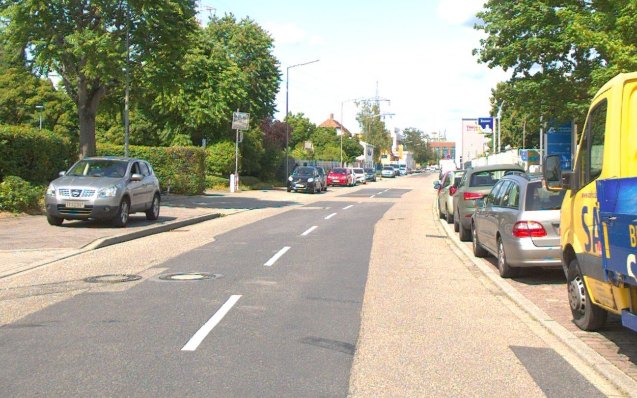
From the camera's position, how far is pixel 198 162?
39.0 metres

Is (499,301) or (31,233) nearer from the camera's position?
(499,301)

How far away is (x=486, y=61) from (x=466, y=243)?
477 inches

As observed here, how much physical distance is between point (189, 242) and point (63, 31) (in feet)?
43.1

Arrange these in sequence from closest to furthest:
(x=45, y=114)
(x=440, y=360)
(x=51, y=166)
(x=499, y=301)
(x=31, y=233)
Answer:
1. (x=440, y=360)
2. (x=499, y=301)
3. (x=31, y=233)
4. (x=51, y=166)
5. (x=45, y=114)

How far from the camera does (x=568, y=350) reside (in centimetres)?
740

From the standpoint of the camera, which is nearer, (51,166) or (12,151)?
(12,151)

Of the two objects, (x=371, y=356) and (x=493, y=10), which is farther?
(x=493, y=10)

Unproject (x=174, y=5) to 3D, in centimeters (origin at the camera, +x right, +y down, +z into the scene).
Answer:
(-494, -632, 2806)

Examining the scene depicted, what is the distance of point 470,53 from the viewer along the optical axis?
2777 centimetres

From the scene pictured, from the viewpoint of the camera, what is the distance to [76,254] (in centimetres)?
1483

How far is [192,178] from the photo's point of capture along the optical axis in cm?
3898

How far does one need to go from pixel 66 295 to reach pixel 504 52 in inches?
774

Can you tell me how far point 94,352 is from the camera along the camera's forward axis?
22.7 feet

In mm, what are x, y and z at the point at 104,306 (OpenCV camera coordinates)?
(-2383, 1142, 9275)

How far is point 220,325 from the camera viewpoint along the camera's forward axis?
807 centimetres

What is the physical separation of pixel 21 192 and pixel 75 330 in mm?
15717

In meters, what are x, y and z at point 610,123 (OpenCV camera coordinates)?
(2.46, -0.60, 6.86)

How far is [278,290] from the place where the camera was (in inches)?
404

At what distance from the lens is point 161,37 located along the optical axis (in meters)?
28.4

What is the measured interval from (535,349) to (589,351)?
0.46 metres

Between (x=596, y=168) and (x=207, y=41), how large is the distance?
4266 cm

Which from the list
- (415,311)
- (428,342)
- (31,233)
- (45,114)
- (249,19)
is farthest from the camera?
(249,19)
